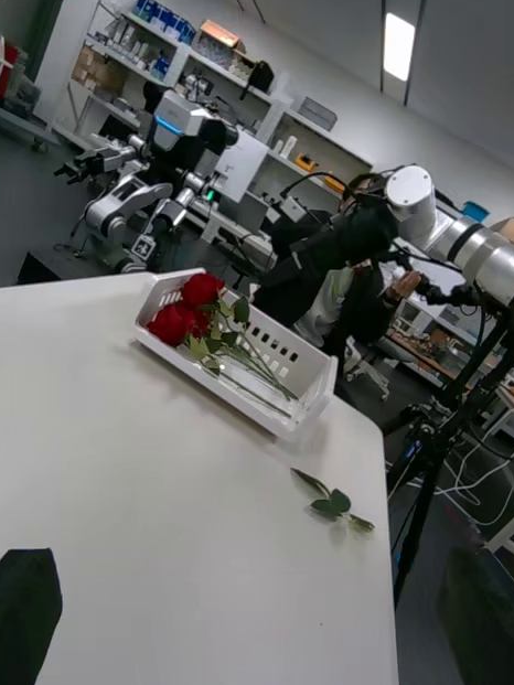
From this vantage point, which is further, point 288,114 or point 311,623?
point 288,114

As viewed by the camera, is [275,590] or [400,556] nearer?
[275,590]

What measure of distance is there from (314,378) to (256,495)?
397 mm

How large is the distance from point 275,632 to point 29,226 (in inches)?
128.46

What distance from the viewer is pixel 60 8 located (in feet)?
17.209

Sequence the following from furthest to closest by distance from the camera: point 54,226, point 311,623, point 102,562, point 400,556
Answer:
point 54,226, point 400,556, point 311,623, point 102,562

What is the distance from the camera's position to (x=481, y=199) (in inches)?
189.84

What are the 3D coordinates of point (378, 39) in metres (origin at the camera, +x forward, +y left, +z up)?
(4.173, -1.177, 2.937)

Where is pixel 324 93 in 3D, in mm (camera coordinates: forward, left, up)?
(4872, -764, 2815)

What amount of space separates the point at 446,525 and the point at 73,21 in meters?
6.557

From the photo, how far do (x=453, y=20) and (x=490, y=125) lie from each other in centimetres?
130.4

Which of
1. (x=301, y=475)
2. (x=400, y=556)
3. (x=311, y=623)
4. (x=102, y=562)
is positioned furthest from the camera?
(x=400, y=556)

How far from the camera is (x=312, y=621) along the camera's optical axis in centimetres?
45.3

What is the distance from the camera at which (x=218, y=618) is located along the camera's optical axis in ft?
1.300

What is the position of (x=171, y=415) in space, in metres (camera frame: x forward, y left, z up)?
(0.638, 0.126, -0.108)

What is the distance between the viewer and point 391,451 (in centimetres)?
286.0

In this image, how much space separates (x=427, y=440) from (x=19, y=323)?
3.432 feet

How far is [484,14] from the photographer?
322.2 cm

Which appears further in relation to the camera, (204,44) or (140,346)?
(204,44)

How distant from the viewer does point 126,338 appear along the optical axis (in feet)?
2.501

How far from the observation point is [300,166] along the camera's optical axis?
16.278 ft

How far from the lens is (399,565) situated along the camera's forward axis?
1.508 m

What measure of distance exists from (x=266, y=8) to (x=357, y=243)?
5347 millimetres
